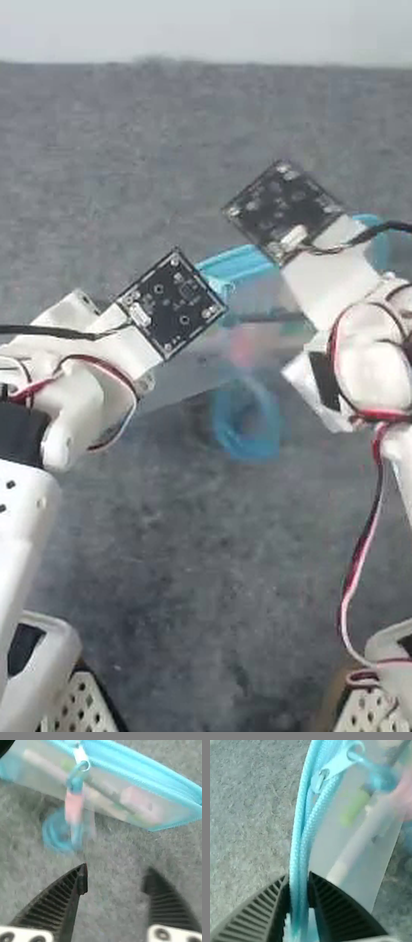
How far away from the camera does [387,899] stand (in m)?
0.185

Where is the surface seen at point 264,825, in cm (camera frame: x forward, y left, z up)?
(24.9, 5.0, 1.7)

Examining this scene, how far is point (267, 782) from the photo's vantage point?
10.00 inches

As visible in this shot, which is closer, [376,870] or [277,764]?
[376,870]

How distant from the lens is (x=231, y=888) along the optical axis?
26.1 centimetres

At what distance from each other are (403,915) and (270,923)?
128 mm

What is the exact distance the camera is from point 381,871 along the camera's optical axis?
0.186 meters

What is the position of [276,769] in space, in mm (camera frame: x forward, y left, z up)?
(251, 37, 77)

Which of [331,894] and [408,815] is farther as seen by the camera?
[408,815]

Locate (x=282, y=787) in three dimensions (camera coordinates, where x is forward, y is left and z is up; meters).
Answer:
(0.245, 0.030, 0.056)

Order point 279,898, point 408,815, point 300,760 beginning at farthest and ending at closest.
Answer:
point 300,760
point 408,815
point 279,898

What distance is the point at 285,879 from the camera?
0.398 feet

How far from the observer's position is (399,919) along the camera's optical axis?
0.180 metres

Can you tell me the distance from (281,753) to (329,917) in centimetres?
20.5

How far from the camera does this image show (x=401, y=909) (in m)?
0.180

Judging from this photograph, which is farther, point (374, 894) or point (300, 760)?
point (300, 760)

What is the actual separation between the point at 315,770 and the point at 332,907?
6.9 centimetres

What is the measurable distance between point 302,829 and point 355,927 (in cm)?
5.6

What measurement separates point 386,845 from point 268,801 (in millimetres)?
133

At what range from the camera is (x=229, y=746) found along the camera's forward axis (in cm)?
28.6

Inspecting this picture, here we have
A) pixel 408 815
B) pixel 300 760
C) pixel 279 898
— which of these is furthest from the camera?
pixel 300 760

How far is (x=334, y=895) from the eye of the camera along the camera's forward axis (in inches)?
4.20
